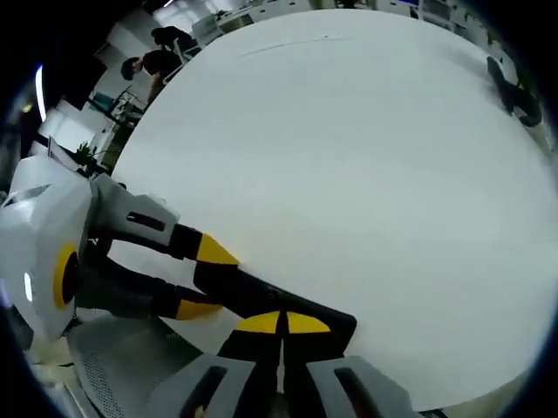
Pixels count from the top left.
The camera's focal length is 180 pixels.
**Question:** In three-dimensional space, how far apart are the spot at pixel <157, 212> and the spot at pixel <397, 273> in cm? Roughly is fine.
**Answer:** 18

**Question:** distance from camera to the spot at pixel <373, 188> in cm? Roughly is fine.
**Answer:** 14

**Question:** What distance is the spot at pixel <292, 144> from the camera at in cm? Roughly is fine.
**Answer:** 18

**Question:** Assess if the spot at pixel <157, 212> is at a larger distance from the camera than the spot at pixel <355, 211>.
**Answer:** no

**Question:** Is the spot at pixel <382, 219> less than 30cm away from where the picture was taken?
**Answer:** yes

**Question:** For this photo, is the spot at pixel <397, 273> or the spot at pixel <231, 126> closer to the camera?
**Answer:** spot at pixel <397, 273>

**Question:** The spot at pixel <292, 144> and the spot at pixel <355, 211>: distance in cm? Roughly is fine.
**Answer:** 9

**Question:** Between the spot at pixel <231, 126> and the spot at pixel <373, 188>, how far is it in cm? Roughly is fine.
**Answer:** 20

